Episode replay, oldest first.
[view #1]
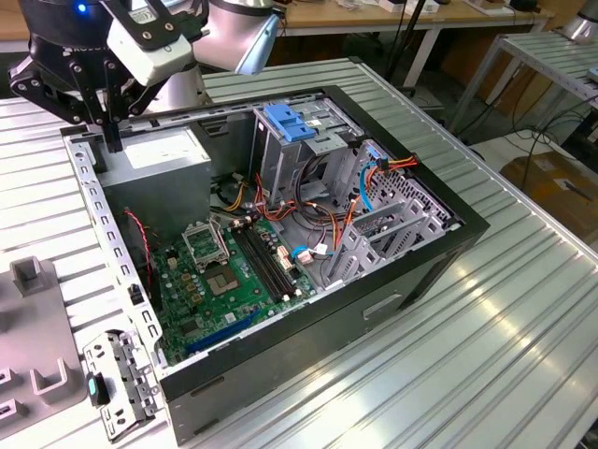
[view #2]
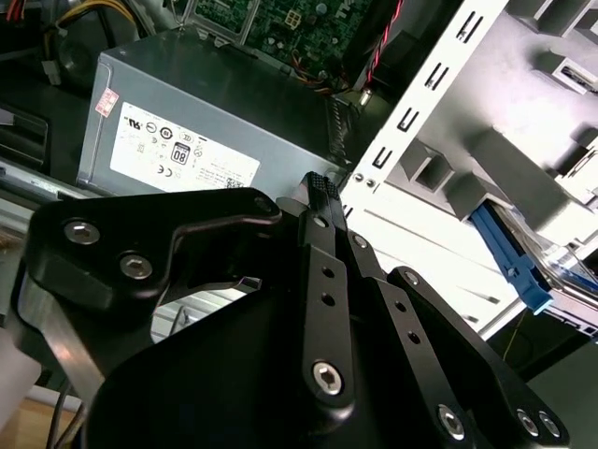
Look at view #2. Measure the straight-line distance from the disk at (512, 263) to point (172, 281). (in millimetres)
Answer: 276
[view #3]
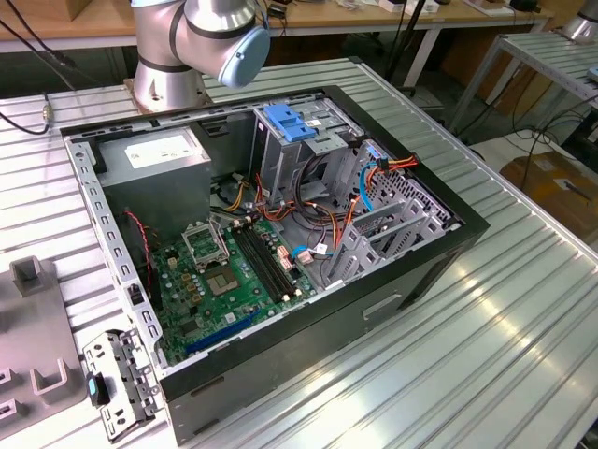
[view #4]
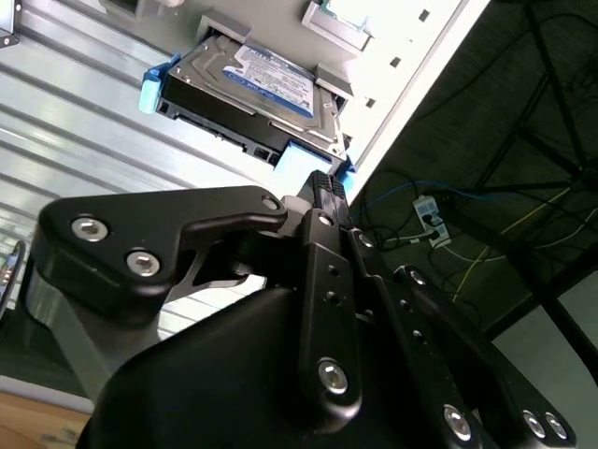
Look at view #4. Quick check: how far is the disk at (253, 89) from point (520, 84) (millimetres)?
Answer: 1202
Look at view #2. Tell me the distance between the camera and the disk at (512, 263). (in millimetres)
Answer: 284
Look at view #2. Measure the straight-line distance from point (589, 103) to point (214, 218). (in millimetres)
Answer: 378
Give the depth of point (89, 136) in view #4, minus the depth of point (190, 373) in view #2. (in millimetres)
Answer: 298
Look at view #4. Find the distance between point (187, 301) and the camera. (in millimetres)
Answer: 488
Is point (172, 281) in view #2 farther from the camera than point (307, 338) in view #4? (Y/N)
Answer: Y
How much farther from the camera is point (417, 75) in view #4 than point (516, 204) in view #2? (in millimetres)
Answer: 54
